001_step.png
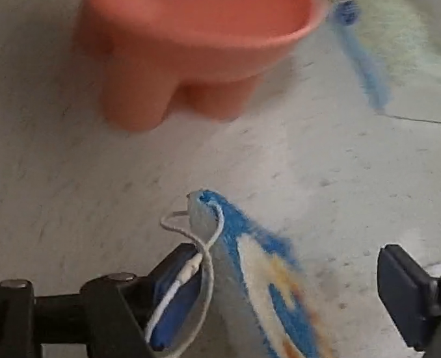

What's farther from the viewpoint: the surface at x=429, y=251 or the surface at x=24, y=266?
surface at x=429, y=251

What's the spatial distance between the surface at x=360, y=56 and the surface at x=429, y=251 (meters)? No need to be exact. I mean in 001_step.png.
0.17

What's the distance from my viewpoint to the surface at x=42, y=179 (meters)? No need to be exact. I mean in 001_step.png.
0.25

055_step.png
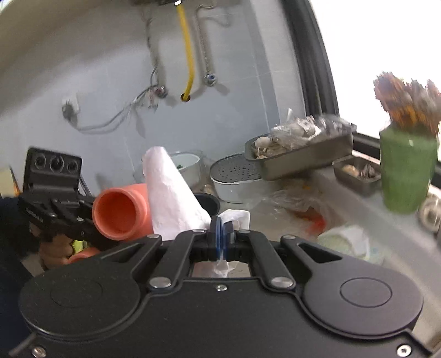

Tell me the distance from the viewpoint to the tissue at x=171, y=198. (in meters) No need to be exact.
0.13

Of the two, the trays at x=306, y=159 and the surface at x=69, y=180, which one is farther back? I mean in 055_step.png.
trays at x=306, y=159

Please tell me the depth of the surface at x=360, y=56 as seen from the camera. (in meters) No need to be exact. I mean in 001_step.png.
0.39

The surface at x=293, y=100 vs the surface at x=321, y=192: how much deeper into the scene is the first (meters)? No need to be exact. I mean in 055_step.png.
0.18

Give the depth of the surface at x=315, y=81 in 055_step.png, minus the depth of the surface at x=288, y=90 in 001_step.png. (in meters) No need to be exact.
0.26

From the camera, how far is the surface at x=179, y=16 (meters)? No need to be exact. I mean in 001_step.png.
0.29

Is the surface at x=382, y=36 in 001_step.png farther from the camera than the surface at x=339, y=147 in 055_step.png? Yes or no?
no

